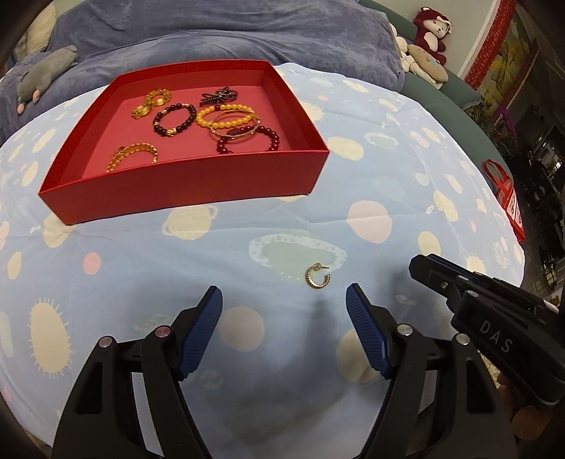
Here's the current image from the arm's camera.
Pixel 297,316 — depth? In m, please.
0.138 m
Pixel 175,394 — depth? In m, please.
0.044 m
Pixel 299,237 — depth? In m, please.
0.169 m
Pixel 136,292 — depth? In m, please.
0.121 m
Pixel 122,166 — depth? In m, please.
0.170 m
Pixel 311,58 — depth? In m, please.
0.706 m
